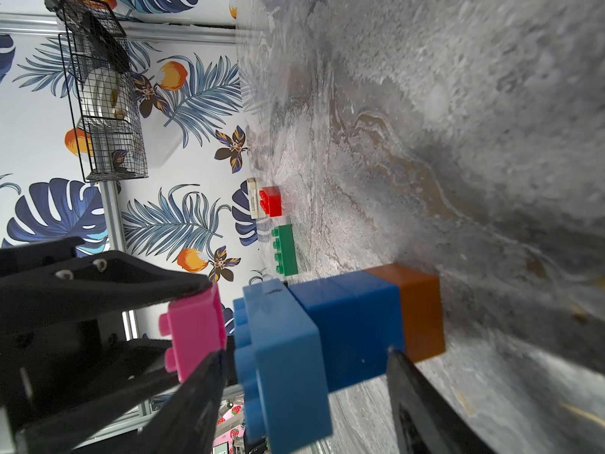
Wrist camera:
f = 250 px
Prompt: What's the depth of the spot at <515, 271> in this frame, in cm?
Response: 7.6 centimetres

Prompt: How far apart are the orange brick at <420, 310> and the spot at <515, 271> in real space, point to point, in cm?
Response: 3.7 centimetres

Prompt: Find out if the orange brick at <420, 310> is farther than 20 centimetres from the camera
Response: no

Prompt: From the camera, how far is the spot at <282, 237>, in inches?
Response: 13.4 inches

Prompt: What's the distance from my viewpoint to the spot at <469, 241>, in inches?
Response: 3.5 inches

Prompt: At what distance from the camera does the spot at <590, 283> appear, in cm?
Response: 6.0 centimetres

